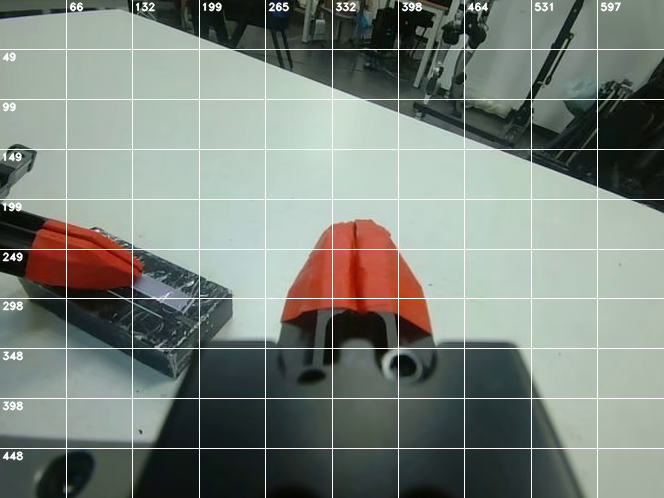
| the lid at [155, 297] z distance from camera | 21 centimeters |
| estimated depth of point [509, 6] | 278 centimeters |
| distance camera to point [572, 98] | 271 centimeters |
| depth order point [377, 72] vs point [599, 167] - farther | point [377, 72] |
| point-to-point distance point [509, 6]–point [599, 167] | 176 centimeters |
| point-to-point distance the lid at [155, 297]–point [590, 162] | 242 centimeters |
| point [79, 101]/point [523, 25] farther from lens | point [523, 25] |
